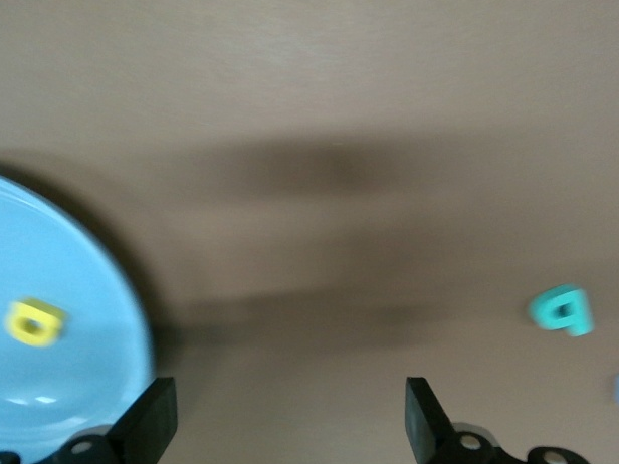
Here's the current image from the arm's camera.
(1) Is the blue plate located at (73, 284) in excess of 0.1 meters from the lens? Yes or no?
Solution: yes
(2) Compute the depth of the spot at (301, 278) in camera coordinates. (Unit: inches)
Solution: 8.5 inches.
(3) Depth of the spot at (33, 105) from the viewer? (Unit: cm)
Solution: Somewhere near 18.9 centimeters.
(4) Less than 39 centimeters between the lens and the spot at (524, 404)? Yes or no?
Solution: yes
